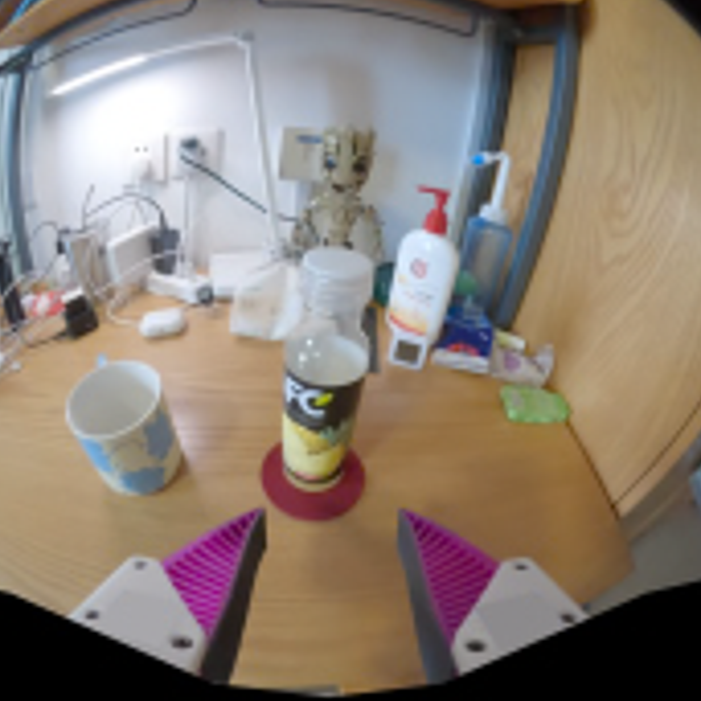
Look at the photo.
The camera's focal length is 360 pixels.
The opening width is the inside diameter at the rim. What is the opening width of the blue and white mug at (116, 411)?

Around 7.5 centimetres

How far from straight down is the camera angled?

Around 53 deg

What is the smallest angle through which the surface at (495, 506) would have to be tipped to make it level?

Around 0 deg

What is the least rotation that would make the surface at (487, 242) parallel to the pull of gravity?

Around 3 deg

